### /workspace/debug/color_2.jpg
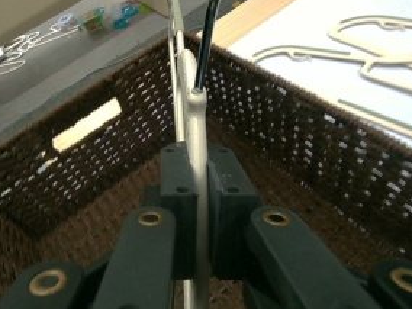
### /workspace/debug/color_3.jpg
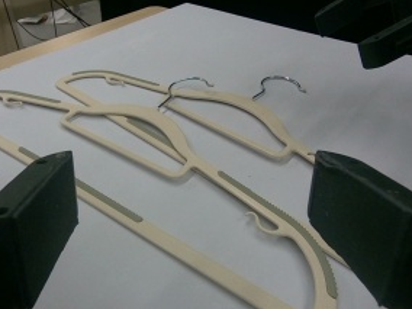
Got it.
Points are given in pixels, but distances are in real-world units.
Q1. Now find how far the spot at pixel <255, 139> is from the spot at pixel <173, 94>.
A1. 4.5 in

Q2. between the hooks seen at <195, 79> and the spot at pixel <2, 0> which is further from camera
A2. The spot at pixel <2, 0>

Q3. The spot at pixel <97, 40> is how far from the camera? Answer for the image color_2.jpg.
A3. 66.9 in

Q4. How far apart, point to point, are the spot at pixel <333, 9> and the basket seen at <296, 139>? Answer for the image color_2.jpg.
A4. 12.1 in

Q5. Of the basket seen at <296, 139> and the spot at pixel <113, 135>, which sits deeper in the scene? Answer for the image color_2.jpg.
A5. The spot at pixel <113, 135>

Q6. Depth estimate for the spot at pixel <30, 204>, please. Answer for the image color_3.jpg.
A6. 2.6 in

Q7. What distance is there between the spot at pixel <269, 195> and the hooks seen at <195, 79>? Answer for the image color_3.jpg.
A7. 7.9 in

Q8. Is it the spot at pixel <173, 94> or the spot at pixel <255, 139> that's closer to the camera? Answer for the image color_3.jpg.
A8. The spot at pixel <255, 139>

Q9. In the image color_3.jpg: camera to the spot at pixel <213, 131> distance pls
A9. 12.9 in

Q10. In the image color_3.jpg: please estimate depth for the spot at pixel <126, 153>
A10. 11.4 in

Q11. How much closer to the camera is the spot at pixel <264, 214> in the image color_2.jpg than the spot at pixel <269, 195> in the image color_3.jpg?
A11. 7.5 in

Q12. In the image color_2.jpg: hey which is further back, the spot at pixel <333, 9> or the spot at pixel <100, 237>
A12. The spot at pixel <333, 9>

